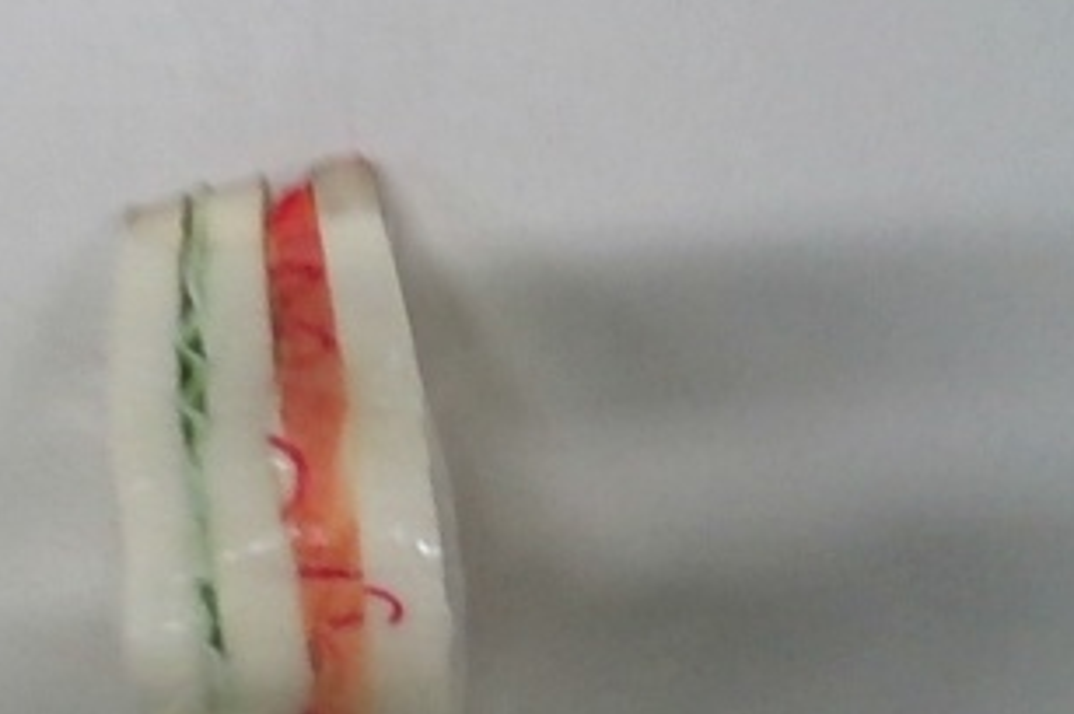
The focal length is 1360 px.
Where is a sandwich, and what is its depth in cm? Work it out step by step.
Position in the image: (281, 638)
Edge pixels: (129, 671), (461, 651)
Size in the image = sqrt((461 - 129)^2 + (671 - 651)^2) = 333 px
Actual size ≈ 4.8 cm
Distance from the camera = focal length * actual size / size in the image = 1360 * 4.8 / 333 = 19.6 cm
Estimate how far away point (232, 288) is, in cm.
23.5
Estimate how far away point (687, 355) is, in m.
0.256
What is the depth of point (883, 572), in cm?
26.5
